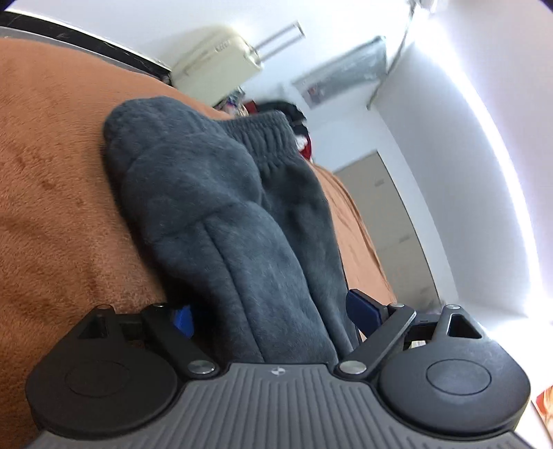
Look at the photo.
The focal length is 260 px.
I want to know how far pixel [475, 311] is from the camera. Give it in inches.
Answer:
approx. 107.3 in
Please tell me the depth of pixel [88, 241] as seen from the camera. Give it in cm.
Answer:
approx. 11.1 cm
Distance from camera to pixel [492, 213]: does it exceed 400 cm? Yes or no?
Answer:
no
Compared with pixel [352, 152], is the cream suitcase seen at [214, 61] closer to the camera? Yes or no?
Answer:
yes
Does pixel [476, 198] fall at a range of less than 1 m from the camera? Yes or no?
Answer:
no
